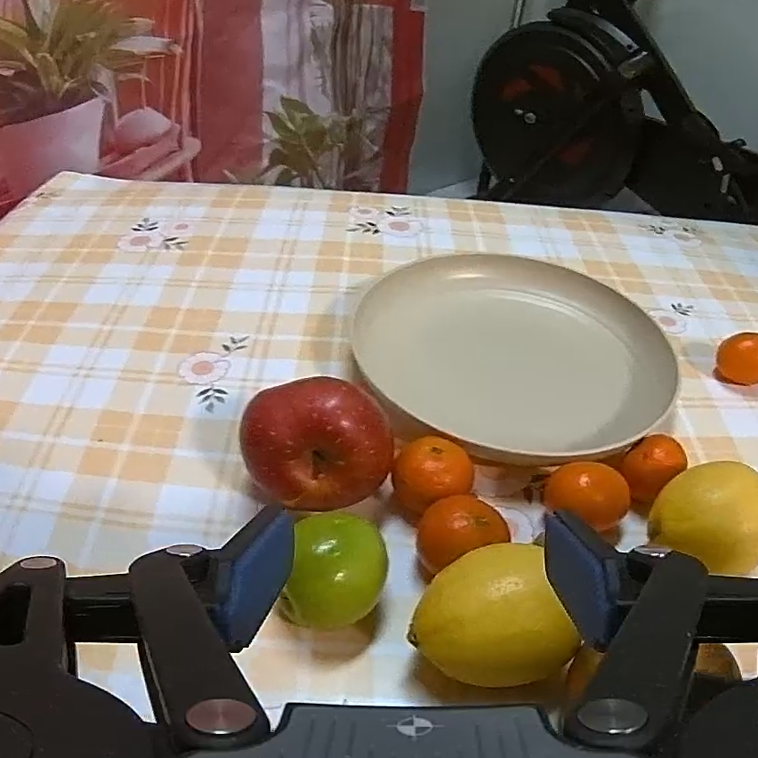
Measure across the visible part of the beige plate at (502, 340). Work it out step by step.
Actual size ≈ 19.1 cm
Opposite edges: (353, 319), (674, 403)
Size in pixels = √((674 - 353)² + (403 - 319)²) = 332 px
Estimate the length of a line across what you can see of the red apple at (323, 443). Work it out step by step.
Actual size ≈ 6.5 cm
Opposite edges: (243, 463), (388, 427)
Size in pixels = √((388 - 243)² + (463 - 427)²) = 149 px
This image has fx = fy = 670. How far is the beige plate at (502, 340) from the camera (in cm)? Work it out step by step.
Depth = focal length · actual size / size in pixels = 670 · 19.1 / 332 = 38.5 cm
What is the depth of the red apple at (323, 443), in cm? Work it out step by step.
Depth = focal length · actual size / size in pixels = 670 · 6.5 / 149 = 29.2 cm
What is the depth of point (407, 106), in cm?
112.3
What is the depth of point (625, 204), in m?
1.58
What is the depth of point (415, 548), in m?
0.28
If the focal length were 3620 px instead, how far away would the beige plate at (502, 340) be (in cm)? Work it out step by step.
Depth = focal length · actual size / size in pixels = 3620 · 19.1 / 332 = 208.3 cm
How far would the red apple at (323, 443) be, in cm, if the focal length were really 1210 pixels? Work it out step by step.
Depth = focal length · actual size / size in pixels = 1210 · 6.5 / 149 = 52.8 cm
